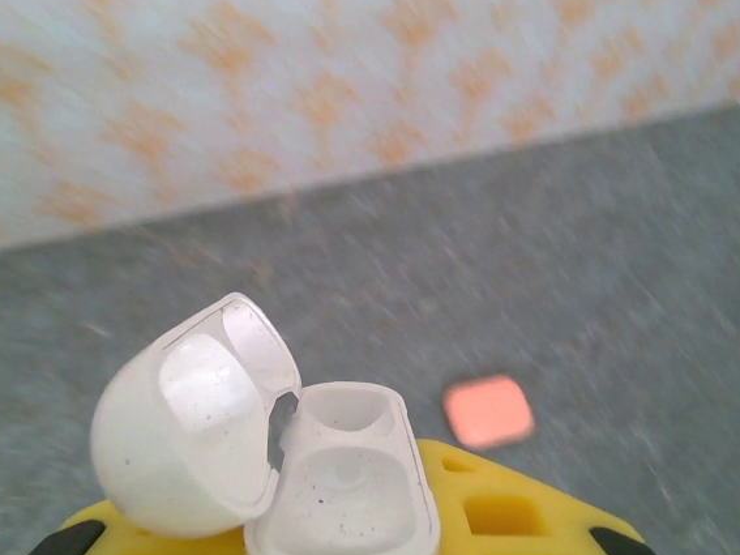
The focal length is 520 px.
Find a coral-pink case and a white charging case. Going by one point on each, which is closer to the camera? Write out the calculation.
Coral-pink case: pixel (487, 410), depth ≈ 36.8 cm
White charging case: pixel (341, 492), depth ≈ 6.3 cm
Compare the depths: 6.3 < 36.8
Answer: white charging case
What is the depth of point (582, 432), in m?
0.38
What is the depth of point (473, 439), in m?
0.36
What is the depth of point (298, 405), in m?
0.09
